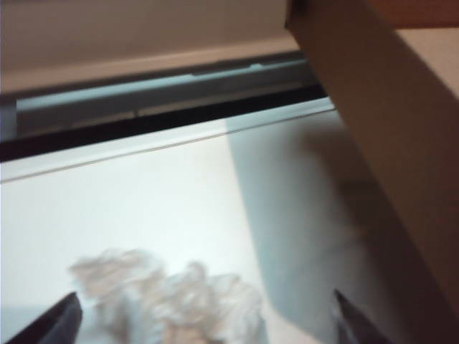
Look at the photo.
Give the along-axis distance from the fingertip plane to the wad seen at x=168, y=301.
Still 3.5 centimeters.

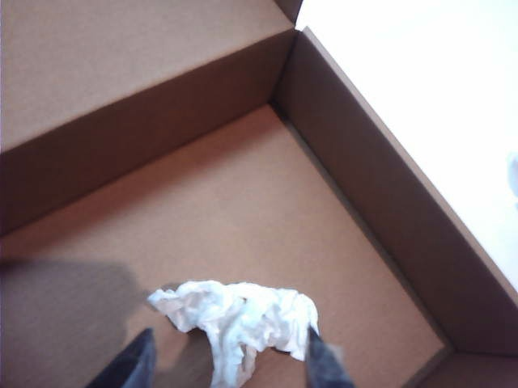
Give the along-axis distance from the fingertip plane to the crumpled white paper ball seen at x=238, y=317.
Still 4.6 centimeters.

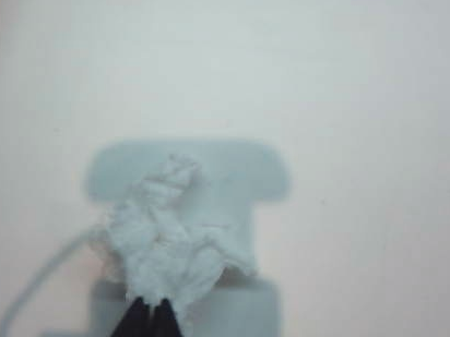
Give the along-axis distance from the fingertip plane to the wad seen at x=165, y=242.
Still 7.6 centimeters.

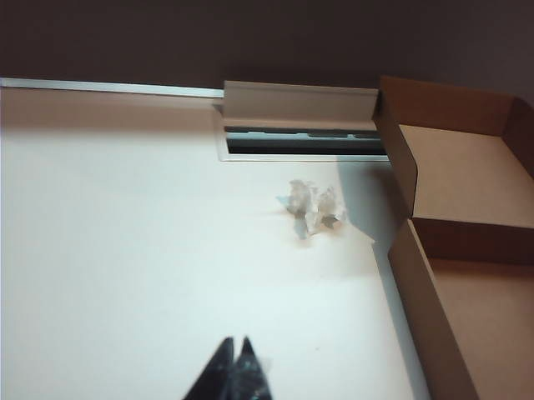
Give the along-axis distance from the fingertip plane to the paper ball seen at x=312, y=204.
Still 32.4 centimeters.

